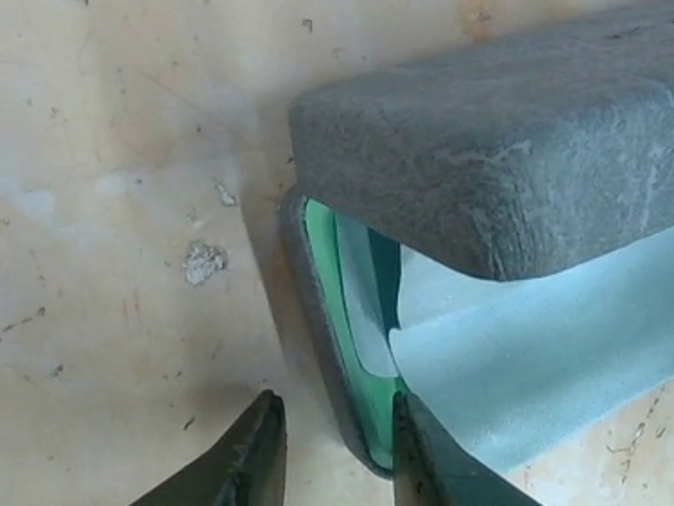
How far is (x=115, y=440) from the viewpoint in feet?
0.463

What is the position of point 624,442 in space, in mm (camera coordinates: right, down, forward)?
(80, 52, 190)

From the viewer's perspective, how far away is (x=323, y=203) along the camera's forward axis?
0.129 metres

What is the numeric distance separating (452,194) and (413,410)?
6.1 cm

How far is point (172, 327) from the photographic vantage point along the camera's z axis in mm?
144

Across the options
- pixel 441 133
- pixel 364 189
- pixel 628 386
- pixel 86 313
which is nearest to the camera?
pixel 441 133

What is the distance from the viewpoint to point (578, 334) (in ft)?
0.542

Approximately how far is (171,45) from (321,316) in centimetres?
6.1

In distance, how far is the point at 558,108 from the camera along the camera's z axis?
3.06 inches

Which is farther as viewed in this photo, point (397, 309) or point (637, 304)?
point (637, 304)

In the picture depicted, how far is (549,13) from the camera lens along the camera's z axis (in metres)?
0.174

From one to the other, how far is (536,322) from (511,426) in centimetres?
2.6

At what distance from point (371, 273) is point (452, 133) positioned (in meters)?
0.064

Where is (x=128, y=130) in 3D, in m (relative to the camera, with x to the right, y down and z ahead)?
(-0.041, -0.024, 0.140)

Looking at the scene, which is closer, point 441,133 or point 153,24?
point 441,133

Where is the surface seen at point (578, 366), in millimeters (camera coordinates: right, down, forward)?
(57, 27, 163)

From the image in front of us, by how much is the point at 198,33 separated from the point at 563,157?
93 mm

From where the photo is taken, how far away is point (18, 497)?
13.5cm

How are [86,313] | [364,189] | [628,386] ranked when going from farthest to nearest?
[628,386]
[86,313]
[364,189]

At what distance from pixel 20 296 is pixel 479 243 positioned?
3.74 inches

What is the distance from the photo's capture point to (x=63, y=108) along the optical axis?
0.444 ft

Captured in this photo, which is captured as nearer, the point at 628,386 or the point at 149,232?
the point at 149,232

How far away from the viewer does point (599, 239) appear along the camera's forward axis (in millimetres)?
79
